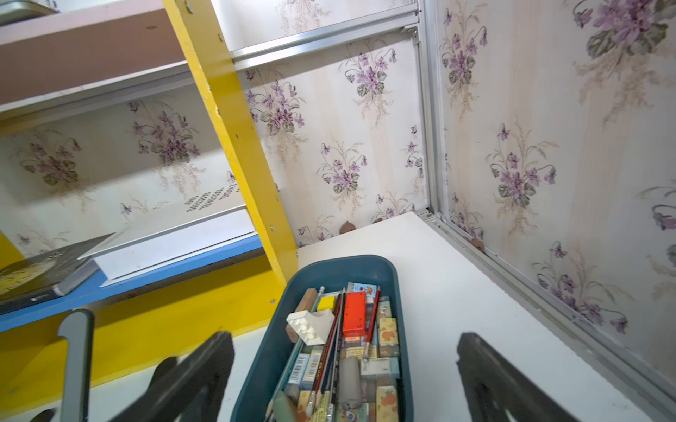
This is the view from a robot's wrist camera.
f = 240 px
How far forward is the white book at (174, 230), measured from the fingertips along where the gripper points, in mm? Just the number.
208
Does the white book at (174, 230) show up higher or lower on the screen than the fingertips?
higher
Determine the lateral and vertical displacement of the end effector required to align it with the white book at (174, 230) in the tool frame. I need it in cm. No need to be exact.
left 22, then down 8
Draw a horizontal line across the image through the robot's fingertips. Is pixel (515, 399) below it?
yes
